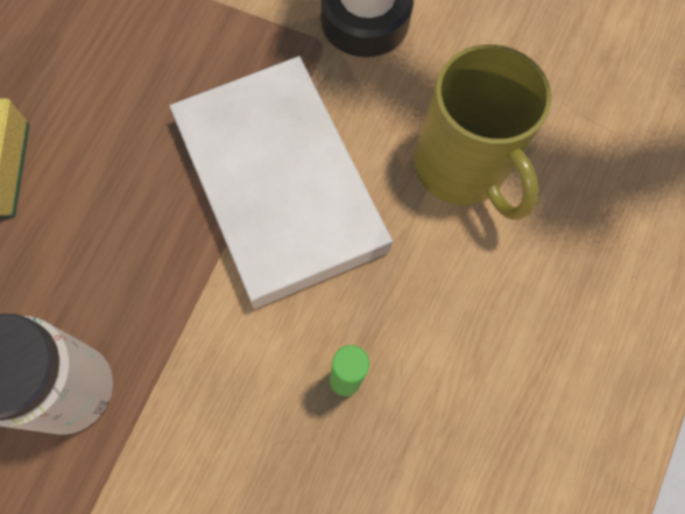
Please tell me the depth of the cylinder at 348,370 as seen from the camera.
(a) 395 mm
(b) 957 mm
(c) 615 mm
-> (a) 395 mm
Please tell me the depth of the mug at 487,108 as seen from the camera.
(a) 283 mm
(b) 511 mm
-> (b) 511 mm
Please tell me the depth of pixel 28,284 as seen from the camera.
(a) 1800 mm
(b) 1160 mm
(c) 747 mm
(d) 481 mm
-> (d) 481 mm
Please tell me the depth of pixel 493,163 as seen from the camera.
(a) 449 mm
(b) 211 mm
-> (a) 449 mm
